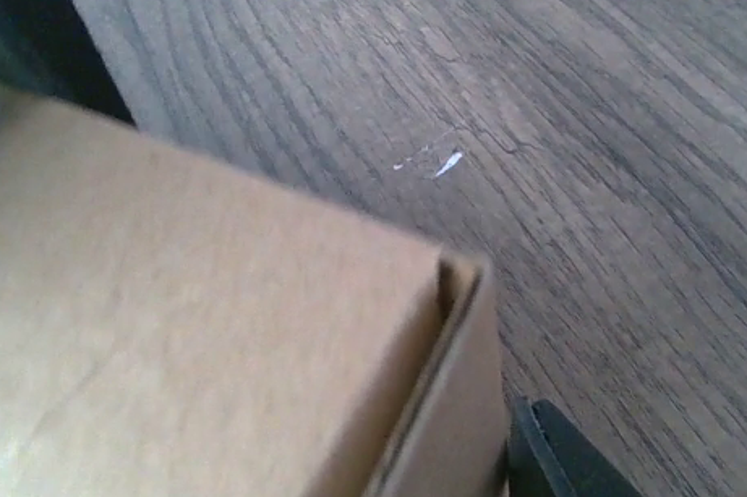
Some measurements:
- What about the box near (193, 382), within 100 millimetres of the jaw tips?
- Yes
